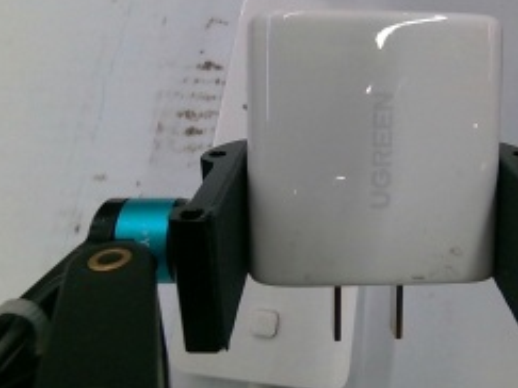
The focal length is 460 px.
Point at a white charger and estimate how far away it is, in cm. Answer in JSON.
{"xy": [376, 79], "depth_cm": 8.6}
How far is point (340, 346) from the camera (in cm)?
22.1
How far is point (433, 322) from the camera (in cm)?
25.2
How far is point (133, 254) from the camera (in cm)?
7.2
